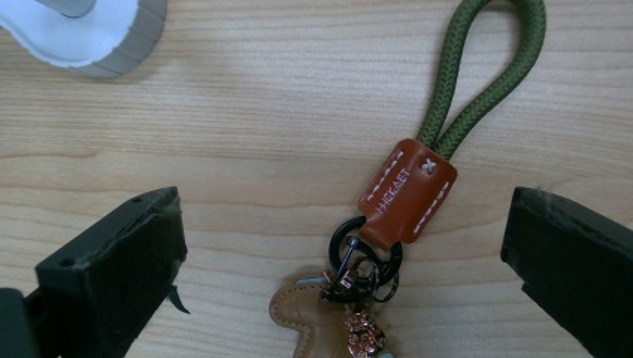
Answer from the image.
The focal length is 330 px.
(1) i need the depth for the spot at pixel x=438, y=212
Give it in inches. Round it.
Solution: ~5 in
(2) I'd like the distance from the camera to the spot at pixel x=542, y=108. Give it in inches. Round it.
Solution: ~5 in
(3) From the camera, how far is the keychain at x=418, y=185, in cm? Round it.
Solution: ~11 cm
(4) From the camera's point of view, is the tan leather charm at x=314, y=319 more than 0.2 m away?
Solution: No
